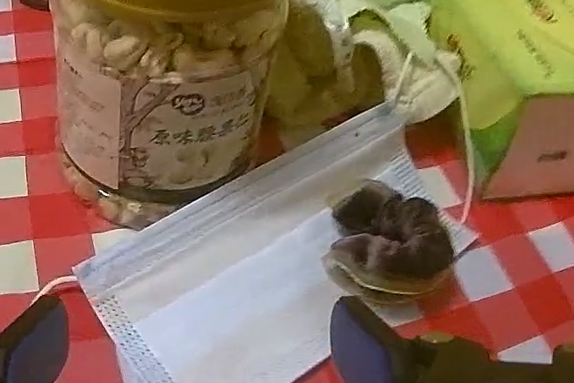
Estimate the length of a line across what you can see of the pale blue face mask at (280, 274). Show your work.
Physical size ~ 8.9 cm
Opposite edges: (229, 183), (326, 357)
Size in pixels = sqrt((326 - 229)**2 + (357 - 183)**2) = 199 px
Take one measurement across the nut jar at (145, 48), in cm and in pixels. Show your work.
Physical size ~ 8.8 cm
Opposite edges: (54, 35), (270, 67)
Size in pixels = sqrt((270 - 54)**2 + (67 - 35)**2) = 218 px
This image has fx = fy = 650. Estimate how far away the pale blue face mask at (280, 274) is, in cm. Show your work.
Distance = focal length * physical size / size in pixels = 650 * 8.9 / 199 = 29.1 cm
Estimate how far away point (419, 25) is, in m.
0.353
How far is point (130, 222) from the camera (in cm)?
30.3
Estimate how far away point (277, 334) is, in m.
0.265
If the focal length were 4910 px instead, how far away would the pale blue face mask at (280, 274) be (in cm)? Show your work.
Distance = focal length * physical size / size in pixels = 4910 * 8.9 / 199 = 219.6 cm
